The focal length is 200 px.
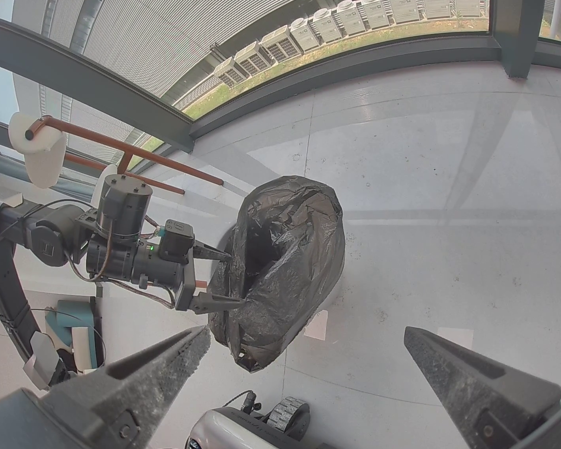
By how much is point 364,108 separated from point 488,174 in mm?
391

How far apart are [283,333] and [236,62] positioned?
0.899 meters

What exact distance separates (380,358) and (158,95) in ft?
4.555

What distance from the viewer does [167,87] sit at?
82.9 centimetres

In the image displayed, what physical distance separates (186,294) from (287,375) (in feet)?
1.550

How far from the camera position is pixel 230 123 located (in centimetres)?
94.5

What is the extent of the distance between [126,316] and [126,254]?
181.5 cm

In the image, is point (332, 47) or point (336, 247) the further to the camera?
point (332, 47)

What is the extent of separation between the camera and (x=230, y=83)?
773 mm

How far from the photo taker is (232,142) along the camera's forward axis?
892 millimetres

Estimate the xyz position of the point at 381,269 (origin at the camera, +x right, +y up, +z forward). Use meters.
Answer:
(0.234, -0.104, 0.433)

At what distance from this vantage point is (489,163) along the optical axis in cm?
31.2

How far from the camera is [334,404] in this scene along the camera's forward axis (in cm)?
41.5

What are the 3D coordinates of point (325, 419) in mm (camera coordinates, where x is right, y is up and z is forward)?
(106, -537, 416)

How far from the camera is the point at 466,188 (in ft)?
1.126

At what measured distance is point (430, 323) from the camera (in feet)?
1.114

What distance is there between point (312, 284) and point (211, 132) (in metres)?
1.035

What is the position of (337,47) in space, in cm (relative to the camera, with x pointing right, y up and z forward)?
(16.7, 58.4, 53.3)

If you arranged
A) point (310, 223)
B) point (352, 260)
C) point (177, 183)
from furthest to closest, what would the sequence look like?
1. point (177, 183)
2. point (352, 260)
3. point (310, 223)

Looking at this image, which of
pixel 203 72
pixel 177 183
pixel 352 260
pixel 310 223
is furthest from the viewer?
pixel 177 183

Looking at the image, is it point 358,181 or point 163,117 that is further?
point 163,117

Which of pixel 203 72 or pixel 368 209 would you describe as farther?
pixel 203 72

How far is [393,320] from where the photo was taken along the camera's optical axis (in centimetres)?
39.0
